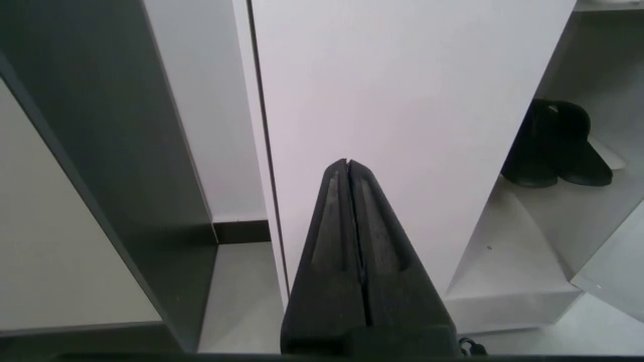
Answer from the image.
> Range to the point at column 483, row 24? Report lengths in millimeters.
The depth is 285mm.
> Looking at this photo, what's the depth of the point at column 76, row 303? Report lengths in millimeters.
It's 491mm away.
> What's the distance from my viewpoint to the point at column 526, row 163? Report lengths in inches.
It's roughly 18in from the lens.
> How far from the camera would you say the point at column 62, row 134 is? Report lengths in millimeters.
The depth is 332mm.
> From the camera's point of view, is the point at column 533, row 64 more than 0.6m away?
no
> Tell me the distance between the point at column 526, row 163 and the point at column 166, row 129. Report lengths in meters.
That's roughly 0.58m.
